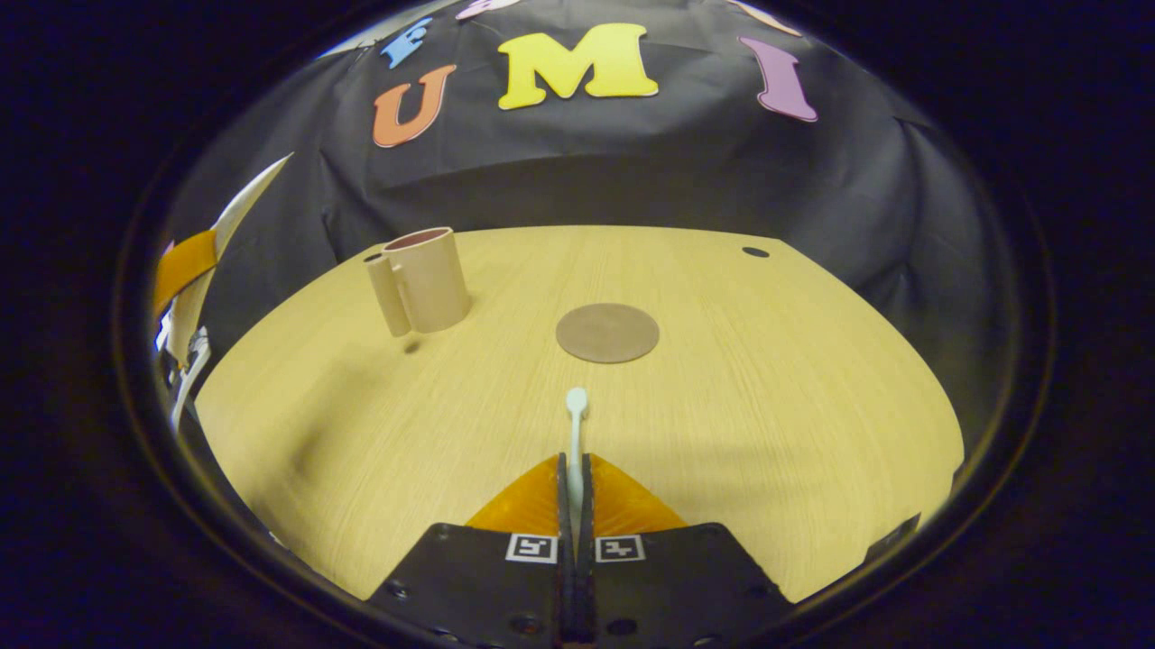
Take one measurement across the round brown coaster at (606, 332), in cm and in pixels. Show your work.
Actual size ≈ 9.1 cm
Opposite edges: (556, 333), (659, 333)
Apparent size = 659 - 556 = 103 px
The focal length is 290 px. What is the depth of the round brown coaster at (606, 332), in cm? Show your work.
Depth = focal length * actual size / apparent size = 290 * 9.1 / 103 = 25.6 cm
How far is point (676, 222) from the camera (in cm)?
54.8
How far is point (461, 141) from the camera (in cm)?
49.5
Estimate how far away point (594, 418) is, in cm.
17.5
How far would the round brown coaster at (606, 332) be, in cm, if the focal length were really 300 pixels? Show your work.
Depth = focal length * actual size / apparent size = 300 * 9.1 / 103 = 26.5 cm
